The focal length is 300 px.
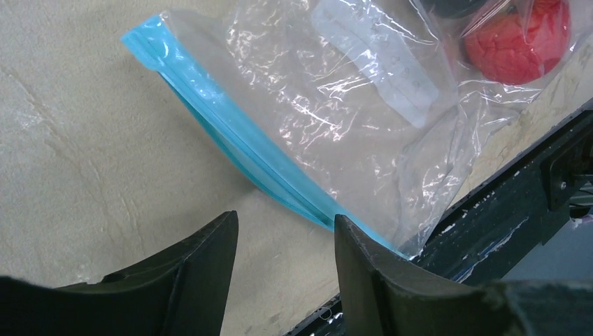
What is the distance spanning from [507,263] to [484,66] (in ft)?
0.775

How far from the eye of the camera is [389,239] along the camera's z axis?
256 millimetres

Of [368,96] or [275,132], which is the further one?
[368,96]

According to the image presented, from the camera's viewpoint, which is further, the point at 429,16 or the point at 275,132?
the point at 429,16

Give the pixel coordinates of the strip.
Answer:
[231, 139]

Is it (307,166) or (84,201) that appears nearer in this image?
(84,201)

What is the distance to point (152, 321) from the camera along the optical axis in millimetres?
62

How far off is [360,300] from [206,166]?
12.0cm

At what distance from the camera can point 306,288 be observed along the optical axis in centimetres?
22.6

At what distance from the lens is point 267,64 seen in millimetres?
179

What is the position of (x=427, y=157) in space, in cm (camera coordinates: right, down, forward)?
(10.9, -1.0, 25.9)

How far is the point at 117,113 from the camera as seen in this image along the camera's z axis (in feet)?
0.488

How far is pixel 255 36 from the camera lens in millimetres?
172

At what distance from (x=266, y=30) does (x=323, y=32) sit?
0.039 meters

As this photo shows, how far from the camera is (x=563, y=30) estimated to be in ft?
0.708

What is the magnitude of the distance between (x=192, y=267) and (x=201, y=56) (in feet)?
0.392

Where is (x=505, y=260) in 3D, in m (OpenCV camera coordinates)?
(0.237, 0.105, 0.344)

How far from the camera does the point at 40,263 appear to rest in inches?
5.74

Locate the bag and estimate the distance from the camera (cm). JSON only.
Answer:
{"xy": [363, 133], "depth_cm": 22.1}
